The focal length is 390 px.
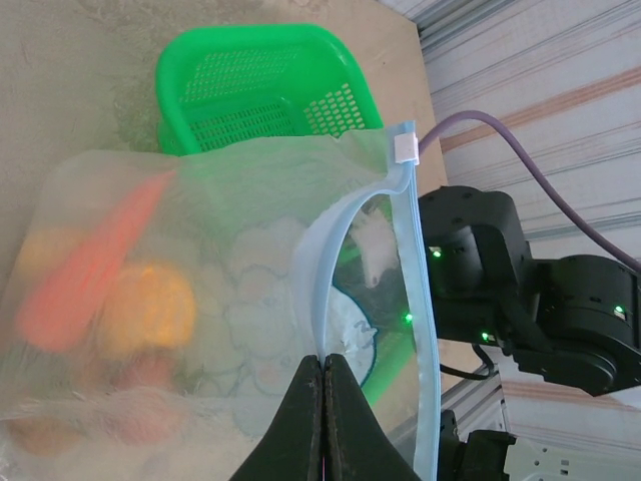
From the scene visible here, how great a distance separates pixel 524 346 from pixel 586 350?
3.6 centimetres

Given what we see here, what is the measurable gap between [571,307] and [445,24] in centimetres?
75.4

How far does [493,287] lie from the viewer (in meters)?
0.263

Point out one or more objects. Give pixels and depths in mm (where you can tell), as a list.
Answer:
- basket (261,90): 462 mm
- bag (201,302)

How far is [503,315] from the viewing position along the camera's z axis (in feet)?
0.883

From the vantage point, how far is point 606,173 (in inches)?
25.69

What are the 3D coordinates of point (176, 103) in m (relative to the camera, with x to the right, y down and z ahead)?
(-0.106, -0.102, 0.294)

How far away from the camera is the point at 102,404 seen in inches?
11.58

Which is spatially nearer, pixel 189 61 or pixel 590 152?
pixel 189 61

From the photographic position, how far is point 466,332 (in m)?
0.293

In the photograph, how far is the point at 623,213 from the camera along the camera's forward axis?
640 mm

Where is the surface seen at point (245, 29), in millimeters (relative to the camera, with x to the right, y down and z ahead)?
(-65, -191, 355)

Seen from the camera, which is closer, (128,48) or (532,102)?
(128,48)

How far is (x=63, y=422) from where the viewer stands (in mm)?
283

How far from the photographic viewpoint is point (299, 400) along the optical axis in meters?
0.066

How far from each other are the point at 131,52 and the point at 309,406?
0.414m

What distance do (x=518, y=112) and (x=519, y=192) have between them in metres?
0.153
